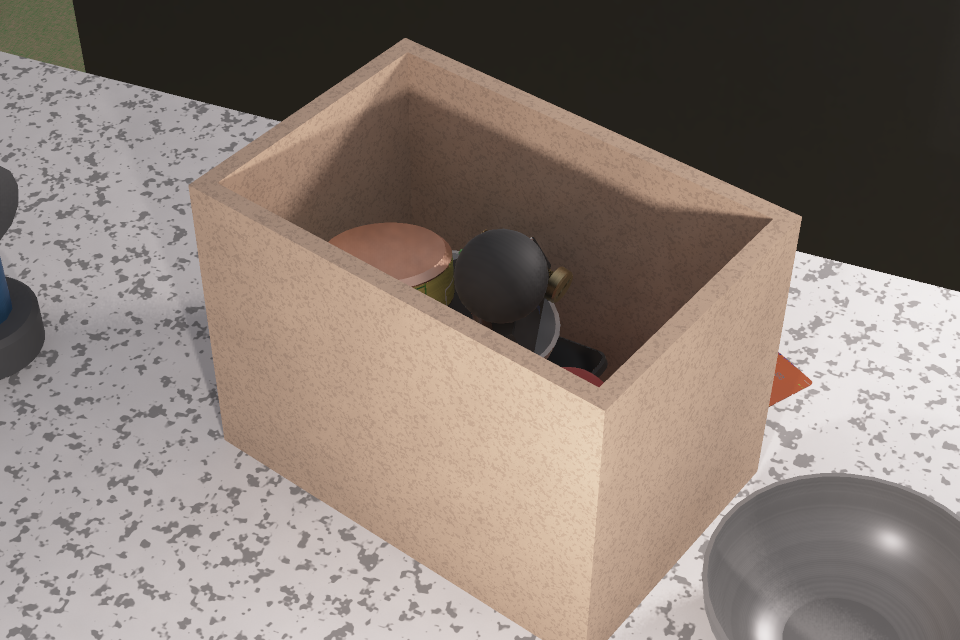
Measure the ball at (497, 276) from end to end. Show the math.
Physical size ≈ 5.6 cm
Edges: (454, 276), (548, 276)
Size in the image = 548 − 454 = 94 px
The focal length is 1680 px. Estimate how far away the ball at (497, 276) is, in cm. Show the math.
Depth = focal length × physical size / size in the image = 1680 × 5.6 / 94 = 100.1 cm
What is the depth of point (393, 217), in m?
1.174
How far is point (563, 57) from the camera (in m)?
1.709
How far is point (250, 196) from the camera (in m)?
1.029
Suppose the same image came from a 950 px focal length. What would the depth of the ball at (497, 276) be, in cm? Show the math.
Depth = focal length × physical size / size in the image = 950 × 5.6 / 94 = 56.6 cm
